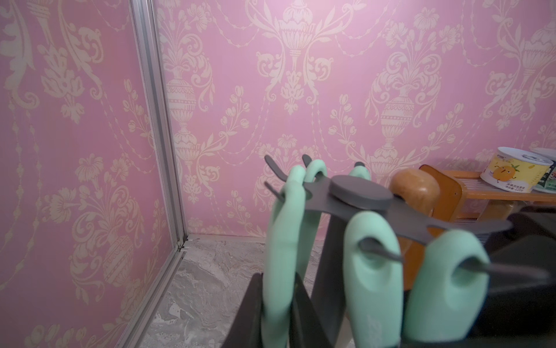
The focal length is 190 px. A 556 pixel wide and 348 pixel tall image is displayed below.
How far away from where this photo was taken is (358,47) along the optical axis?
17.49 inches

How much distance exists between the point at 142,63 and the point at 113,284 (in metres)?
0.436

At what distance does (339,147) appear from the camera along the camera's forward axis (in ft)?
1.761

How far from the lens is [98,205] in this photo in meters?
0.340

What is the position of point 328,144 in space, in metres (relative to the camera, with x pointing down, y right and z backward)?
(-0.068, 0.143, -0.533)

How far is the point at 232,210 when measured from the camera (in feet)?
2.033

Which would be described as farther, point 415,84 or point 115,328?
point 415,84

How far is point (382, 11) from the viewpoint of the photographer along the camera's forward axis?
0.419m

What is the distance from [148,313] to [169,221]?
0.736 feet

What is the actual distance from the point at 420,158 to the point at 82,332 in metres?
0.813

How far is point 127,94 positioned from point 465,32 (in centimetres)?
73.5

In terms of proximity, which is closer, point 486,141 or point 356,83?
point 356,83

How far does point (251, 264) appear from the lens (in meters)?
0.542

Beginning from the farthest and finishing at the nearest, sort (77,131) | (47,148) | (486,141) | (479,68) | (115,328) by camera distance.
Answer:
(486,141)
(479,68)
(115,328)
(77,131)
(47,148)

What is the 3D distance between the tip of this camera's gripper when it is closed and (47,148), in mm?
352

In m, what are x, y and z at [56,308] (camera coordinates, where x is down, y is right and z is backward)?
(0.187, -0.318, -0.282)

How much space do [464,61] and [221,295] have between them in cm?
76.6

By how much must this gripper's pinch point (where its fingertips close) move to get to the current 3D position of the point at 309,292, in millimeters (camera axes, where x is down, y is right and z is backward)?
(241, 86, -405)

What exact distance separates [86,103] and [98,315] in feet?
1.149

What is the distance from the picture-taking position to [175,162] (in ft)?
1.814

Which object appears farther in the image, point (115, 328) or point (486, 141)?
point (486, 141)

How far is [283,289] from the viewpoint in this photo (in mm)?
69

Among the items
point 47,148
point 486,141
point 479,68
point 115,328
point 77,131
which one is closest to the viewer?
point 47,148

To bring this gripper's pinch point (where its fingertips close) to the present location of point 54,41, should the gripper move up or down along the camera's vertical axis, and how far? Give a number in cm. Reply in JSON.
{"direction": "up", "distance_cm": 21.1}

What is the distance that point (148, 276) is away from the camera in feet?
1.654

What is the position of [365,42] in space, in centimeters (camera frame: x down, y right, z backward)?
(-27.2, 20.4, -44.1)

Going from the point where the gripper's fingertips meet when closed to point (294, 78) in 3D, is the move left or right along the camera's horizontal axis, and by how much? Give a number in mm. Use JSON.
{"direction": "right", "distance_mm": 44}
